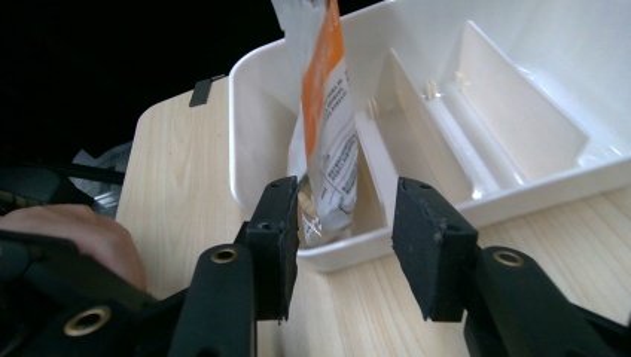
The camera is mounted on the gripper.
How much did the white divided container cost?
Can't tell from the photo.
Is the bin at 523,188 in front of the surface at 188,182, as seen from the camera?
yes
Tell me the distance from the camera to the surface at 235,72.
The surface at 235,72 sits about 8.7 inches away.
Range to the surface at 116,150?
Roughly 53.4 inches from the viewpoint.
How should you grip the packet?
Gently, without crushing its contents.
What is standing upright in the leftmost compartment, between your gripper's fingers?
It is a plastic packet with orange and white colouring and printed text.
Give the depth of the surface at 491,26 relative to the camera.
Estimated at 9.6 inches.
